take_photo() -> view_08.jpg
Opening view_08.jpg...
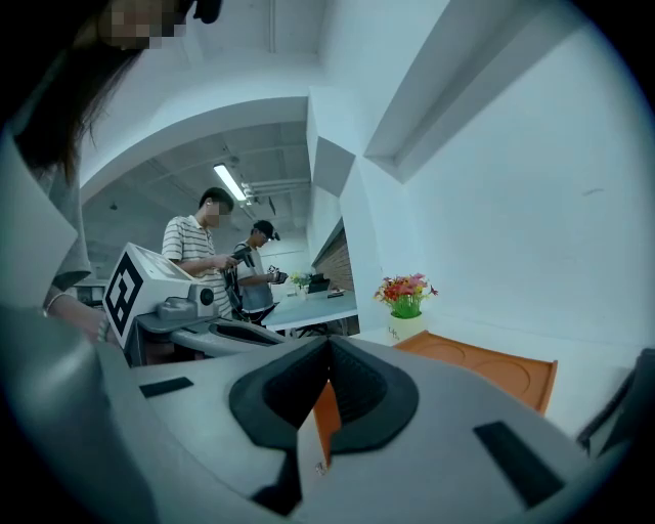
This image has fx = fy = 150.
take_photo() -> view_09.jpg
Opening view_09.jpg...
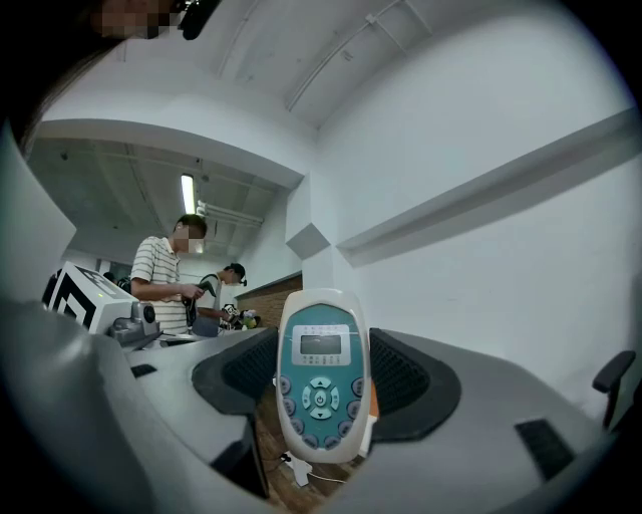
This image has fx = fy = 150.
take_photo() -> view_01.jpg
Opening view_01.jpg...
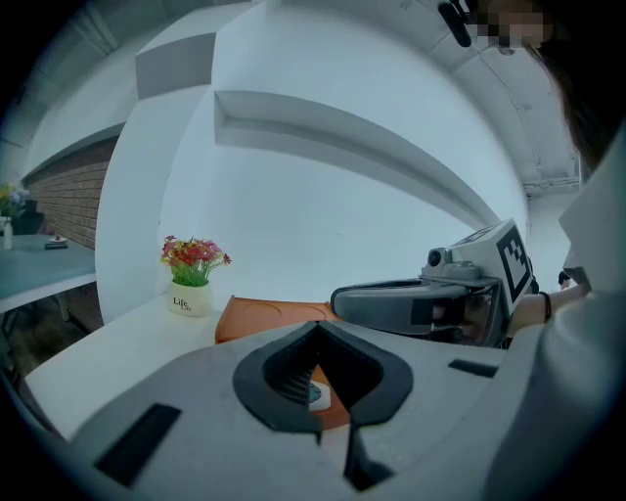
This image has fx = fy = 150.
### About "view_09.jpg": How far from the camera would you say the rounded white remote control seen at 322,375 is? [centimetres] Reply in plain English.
From where the picture was taken, the rounded white remote control seen at 322,375 is about 7.3cm away.

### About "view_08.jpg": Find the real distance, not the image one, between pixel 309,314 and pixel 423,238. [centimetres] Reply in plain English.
The 3D distance between pixel 309,314 and pixel 423,238 comes to 84.2cm.

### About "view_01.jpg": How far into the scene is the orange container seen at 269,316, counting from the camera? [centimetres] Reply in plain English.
The orange container seen at 269,316 sits 28.0cm from the camera.

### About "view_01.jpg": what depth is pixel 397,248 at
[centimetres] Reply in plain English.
Relative to the camera, pixel 397,248 sits at a depth of 69.0cm.

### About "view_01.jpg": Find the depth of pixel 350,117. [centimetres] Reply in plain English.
The scene depth at pixel 350,117 is 44.8cm.

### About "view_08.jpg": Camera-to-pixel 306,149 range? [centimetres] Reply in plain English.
The z-distance from the camera to pixel 306,149 is 232.2cm.

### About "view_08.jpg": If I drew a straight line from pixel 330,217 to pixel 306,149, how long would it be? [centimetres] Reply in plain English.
The direct distance between pixel 330,217 and pixel 306,149 works out to 162.4cm.

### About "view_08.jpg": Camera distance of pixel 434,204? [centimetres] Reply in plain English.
The camera is separated from pixel 434,204 by 47.7cm.

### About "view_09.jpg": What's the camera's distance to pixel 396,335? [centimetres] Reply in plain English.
The distance between the lens and pixel 396,335 is 7.5cm.

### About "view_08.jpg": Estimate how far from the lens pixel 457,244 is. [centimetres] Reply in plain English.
From the lens, pixel 457,244 is about 40.9cm away.

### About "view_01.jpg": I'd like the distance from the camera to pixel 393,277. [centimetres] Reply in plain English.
The distance from the camera to pixel 393,277 is 69.8cm.

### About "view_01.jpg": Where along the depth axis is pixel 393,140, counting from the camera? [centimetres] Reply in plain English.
Seen from the camera, pixel 393,140 lies at a depth of 51.0cm.

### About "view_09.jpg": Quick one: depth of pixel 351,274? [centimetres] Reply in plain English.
The scene depth at pixel 351,274 is 105.7cm.

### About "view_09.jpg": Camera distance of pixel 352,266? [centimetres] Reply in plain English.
Seen from the camera, pixel 352,266 lies at a depth of 108.8cm.

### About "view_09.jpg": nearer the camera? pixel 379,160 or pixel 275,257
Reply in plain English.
Checking pixel 379,160 against pixel 275,257, the one with less depth is pixel 379,160.

